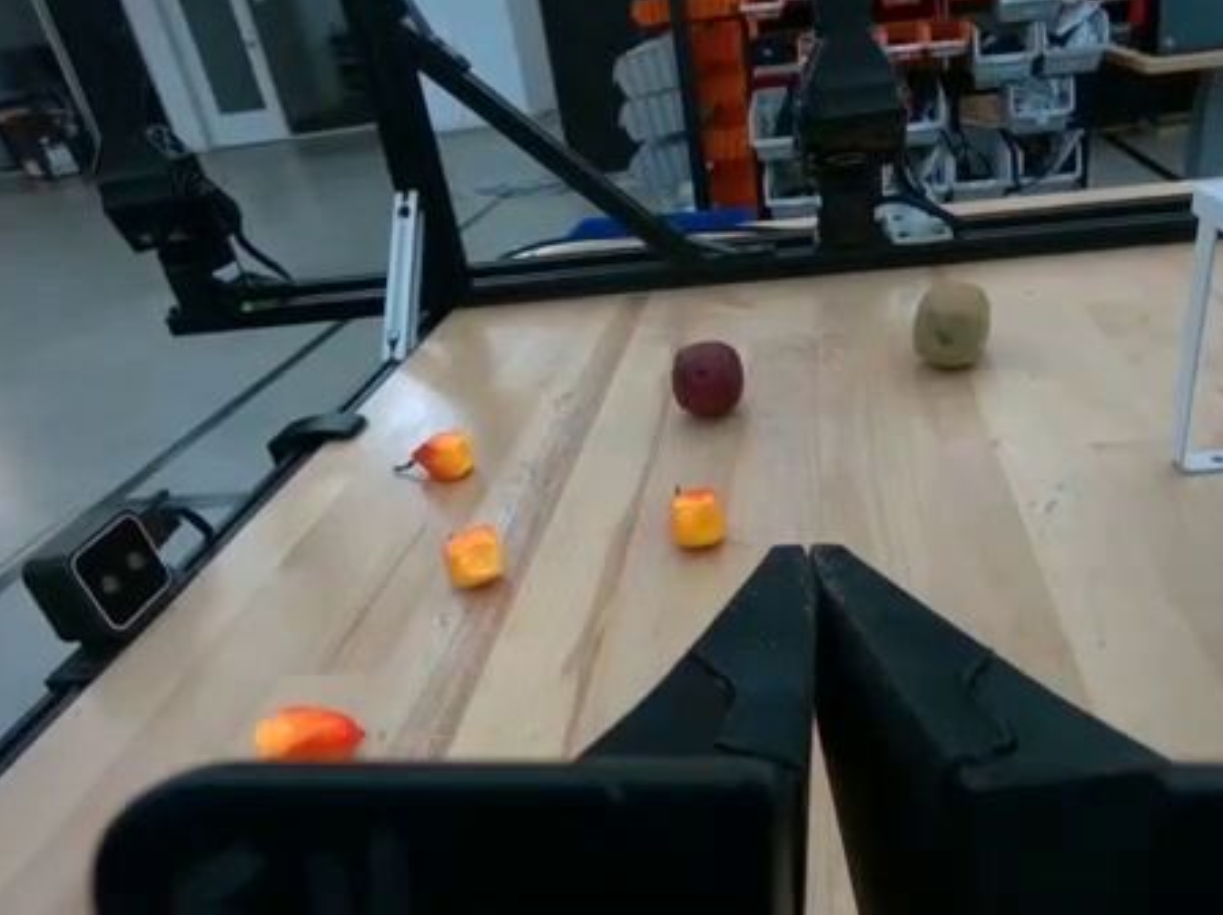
Does the dark red ball measure less than 70 mm from side to side? (Y/N) Y.
Would you mind estimating how wide the brown-green oval fruit at pixel [951, 317] is, in mm? No need to be exact. 45 mm.
Along the viewing direction, how far away is the dark red ball, in mm? No need to be exact. 523 mm.
